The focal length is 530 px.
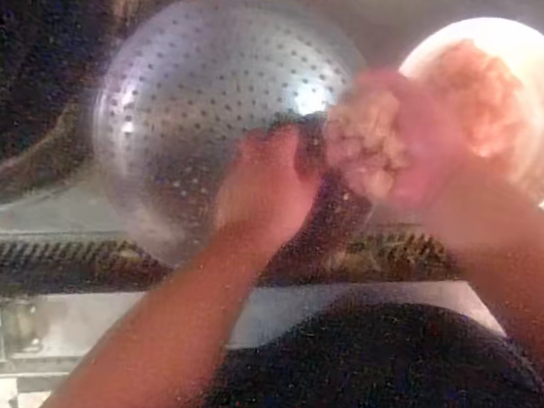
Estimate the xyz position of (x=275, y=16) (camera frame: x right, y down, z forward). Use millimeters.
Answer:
(5, -193, 557)

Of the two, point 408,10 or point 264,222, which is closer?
point 264,222

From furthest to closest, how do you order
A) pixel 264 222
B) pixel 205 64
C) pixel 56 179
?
pixel 56 179 > pixel 205 64 > pixel 264 222

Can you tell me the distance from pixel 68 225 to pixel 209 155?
0.720ft

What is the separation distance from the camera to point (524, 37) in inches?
20.89

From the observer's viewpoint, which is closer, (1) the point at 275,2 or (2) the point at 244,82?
(1) the point at 275,2

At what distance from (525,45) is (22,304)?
0.600 meters

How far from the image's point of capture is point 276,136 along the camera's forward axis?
580 millimetres

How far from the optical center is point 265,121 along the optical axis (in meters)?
0.616

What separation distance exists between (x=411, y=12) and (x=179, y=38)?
0.896ft

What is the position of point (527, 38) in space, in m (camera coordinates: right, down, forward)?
(0.267, -0.174, 0.530)

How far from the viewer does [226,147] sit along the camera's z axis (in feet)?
2.055

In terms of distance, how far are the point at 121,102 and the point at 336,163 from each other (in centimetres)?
25.0

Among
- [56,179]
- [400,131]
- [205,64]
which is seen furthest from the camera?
[56,179]

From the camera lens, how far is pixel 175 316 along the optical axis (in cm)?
48.1

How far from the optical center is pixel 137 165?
0.591 meters

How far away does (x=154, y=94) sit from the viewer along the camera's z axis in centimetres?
59.2

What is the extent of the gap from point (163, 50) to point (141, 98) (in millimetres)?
54

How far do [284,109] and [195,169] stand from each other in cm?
12.2

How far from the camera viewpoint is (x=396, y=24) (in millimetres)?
631

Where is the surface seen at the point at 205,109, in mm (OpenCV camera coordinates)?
(-72, -105, 612)

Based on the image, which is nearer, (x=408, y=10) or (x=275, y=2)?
(x=275, y=2)

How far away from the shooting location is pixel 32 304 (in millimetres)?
608
